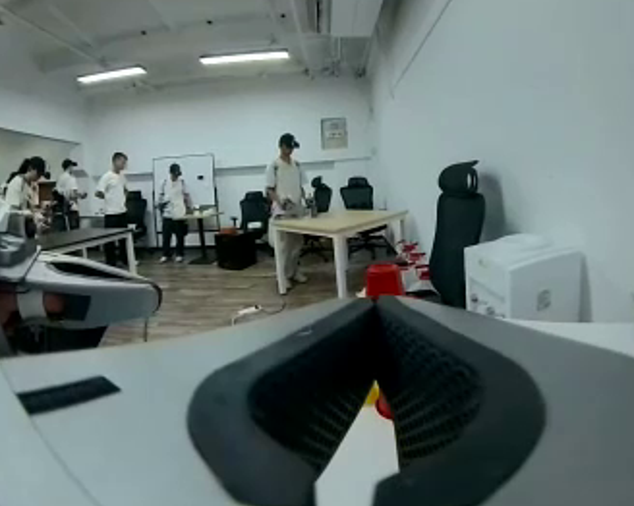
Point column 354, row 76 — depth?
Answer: ~4.49 metres.
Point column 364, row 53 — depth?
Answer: ~3.86 metres.
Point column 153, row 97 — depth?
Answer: ~4.76 metres.
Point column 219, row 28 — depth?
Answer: ~3.41 metres.
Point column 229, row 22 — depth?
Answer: ~3.31 metres.
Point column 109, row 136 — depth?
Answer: ~4.94 metres.
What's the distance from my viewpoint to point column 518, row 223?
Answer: ~1.06 metres.
